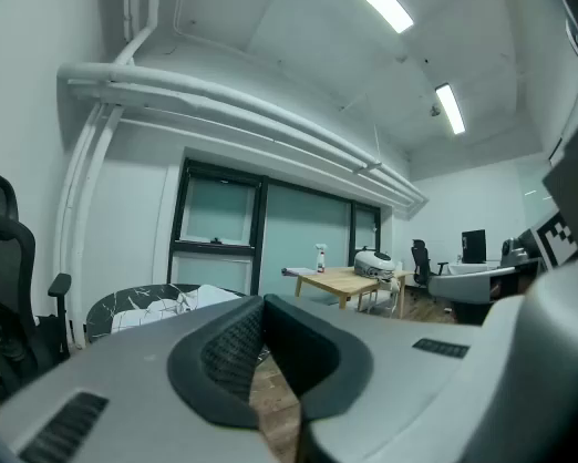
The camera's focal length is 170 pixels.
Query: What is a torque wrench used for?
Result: A torque wrench is used to tighten a bolt or nut to a set amount of turning force.
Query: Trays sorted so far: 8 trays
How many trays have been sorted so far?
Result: So far, 8 trays have been sorted.
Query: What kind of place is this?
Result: An office or workshop room
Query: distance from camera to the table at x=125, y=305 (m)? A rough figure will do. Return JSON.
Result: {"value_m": 0.5}
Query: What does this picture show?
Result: It shows an office-like room with tables, chairs and windows, seen from just behind a gripper with dark fingers.
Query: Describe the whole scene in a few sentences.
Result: A wide-angle view shows a white-walled room with pipes running along the wall and lights on the ceiling. Dark-framed windows line the wall, with a wooden table holding a spray bottle, a dark round-edged table and some office chairs nearby. The grey and black parts of a gripper fill the foreground.
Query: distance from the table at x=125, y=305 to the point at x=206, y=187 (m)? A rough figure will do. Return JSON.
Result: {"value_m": 1.4}
